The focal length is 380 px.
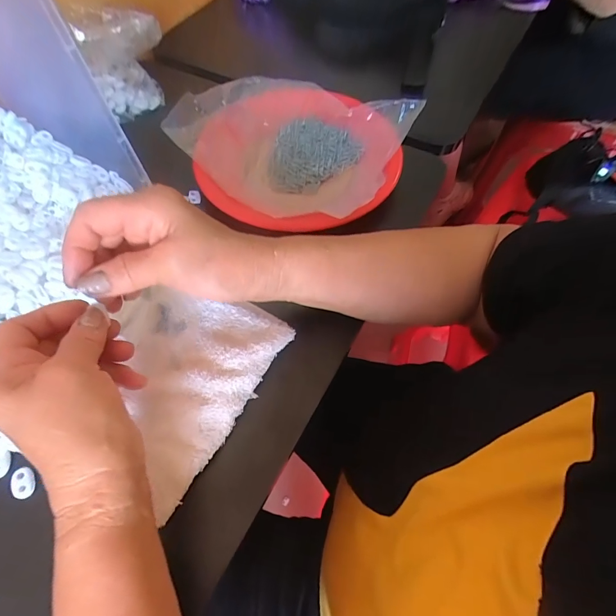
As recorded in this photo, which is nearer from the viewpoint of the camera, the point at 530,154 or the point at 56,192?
the point at 56,192

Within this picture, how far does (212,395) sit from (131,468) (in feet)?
0.325

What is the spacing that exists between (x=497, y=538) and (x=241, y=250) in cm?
21.6

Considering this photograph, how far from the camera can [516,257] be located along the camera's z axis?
0.317 meters

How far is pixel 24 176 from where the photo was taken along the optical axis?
14.27 inches

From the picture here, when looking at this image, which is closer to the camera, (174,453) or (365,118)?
(174,453)

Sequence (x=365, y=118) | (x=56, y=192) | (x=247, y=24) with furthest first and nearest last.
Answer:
(x=247, y=24), (x=365, y=118), (x=56, y=192)

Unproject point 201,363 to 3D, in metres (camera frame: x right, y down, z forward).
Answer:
(-0.090, 0.047, 0.306)

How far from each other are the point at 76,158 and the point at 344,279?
1.076ft

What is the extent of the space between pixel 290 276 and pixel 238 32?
650 millimetres

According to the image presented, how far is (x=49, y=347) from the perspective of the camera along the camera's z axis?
23.5cm

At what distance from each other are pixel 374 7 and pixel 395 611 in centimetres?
69.7

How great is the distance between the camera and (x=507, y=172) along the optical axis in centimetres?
121.0

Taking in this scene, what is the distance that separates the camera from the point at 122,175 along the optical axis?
40.0 centimetres

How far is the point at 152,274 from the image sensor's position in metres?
0.229

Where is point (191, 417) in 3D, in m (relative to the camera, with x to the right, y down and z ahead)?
(-0.090, 0.085, 0.280)

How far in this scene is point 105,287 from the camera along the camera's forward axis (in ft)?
0.764

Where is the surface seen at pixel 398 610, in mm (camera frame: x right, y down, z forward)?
(52, 176, 213)

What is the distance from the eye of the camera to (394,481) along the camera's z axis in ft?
1.478

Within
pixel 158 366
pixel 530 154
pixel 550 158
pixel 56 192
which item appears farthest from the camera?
pixel 530 154

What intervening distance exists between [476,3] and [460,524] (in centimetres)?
83.0

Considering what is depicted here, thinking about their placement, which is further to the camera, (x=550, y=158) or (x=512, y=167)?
(x=512, y=167)

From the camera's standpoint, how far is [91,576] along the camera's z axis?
16.4 centimetres
